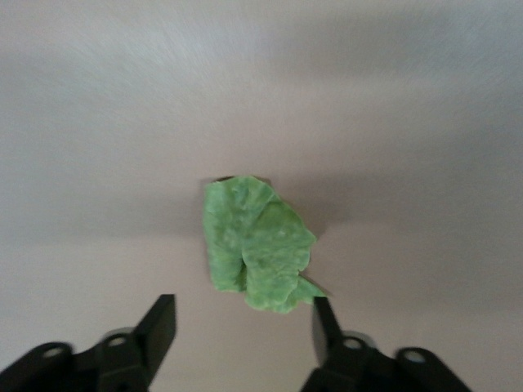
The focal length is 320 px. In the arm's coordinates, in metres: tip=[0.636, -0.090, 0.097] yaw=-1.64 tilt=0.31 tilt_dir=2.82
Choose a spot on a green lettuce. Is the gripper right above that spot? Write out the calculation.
Green lettuce: pixel (258, 240)
Spot straight below the gripper: (258, 243)
Gap right in the image ≈ 0.001 m
Gap up in the image ≈ 0.003 m
Image right, in the arm's axes = (cos(yaw), sin(yaw)) = (cos(-1.64), sin(-1.64)) = (-0.069, -0.998)
Image up, in the arm's axes = (-sin(yaw), cos(yaw)) = (0.998, -0.069)
Move = gap right * image right + gap up * image up = 0.001 * (-0.069, -0.998) + 0.003 * (0.998, -0.069) = (0.003, -0.001) m
Target = tip + move = (0.636, -0.090) + (0.003, -0.001) = (0.639, -0.091) m
Length of the move = sqrt(0.003^2 + (-0.001)^2) = 0.003 m
Lined up (within 0.02 m)? 0.003 < 0.02, so yes
